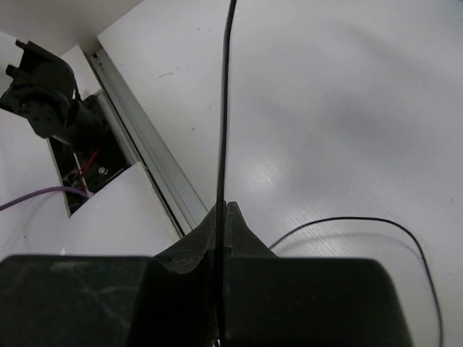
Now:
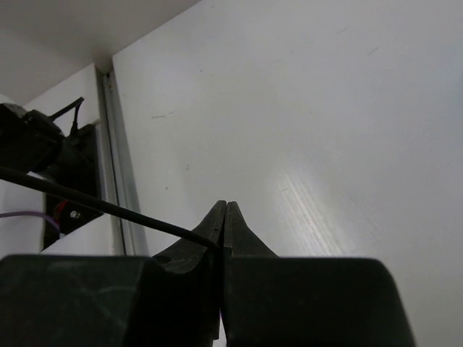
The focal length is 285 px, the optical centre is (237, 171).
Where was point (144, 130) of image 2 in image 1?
[153, 89]
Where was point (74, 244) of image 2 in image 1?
[108, 199]
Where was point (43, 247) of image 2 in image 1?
[70, 213]
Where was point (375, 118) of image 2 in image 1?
[377, 32]
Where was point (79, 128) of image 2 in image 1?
[82, 99]
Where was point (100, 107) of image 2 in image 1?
[97, 79]
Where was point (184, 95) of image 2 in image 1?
[187, 51]
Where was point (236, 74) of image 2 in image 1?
[236, 25]
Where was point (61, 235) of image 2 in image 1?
[90, 194]
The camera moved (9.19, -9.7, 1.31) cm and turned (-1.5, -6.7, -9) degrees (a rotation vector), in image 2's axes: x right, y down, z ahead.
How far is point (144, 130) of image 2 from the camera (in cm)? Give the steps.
Match in image 1: (153, 89)
Lens distortion: small
With the camera's turn undone = (153, 89) rotated by (1.5, 6.7, 9) degrees = (202, 74)
Shift in x = 202 − 144 = 58 px
Pixels from centre = 202 − 237 = -35 px
Depth = (focal length × move right − pixels from centre × move ahead) / shift = (285 × 9.19 − (-35) × 1.31) / 58 = (2619.15 − (-45.85)) / 58 = 2665 / 58 = 45.9 cm
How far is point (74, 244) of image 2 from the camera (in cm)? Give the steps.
Match in image 1: (108, 199)
Lens distortion: small
With the camera's turn undone = (108, 199) rotated by (1.5, 6.7, 9) degrees = (144, 173)
Shift in y = 173 − 244 = -71 px
Pixels from centre = 173 − 171 = 2 px
Depth = (focal length × move down − pixels from centre × move ahead) / shift = (285 × (-9.7) − 2 × 1.31) / (-71) = (-2764.5 − 2.62) / (-71) = -2767.12 / (-71) = 39.0 cm
